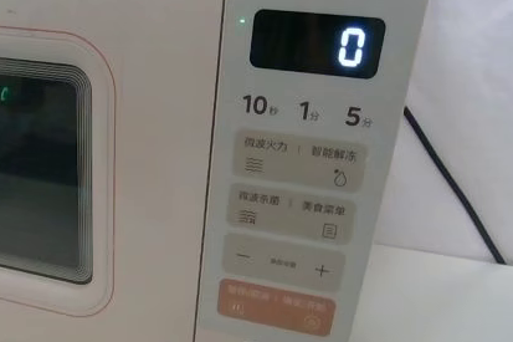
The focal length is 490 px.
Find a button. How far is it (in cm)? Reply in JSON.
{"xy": [313, 269], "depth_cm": 24.3}
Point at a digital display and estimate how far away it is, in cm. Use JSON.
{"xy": [302, 42], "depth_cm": 20.7}
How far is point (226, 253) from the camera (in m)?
0.253
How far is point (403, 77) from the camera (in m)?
0.202
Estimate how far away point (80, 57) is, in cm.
23.7
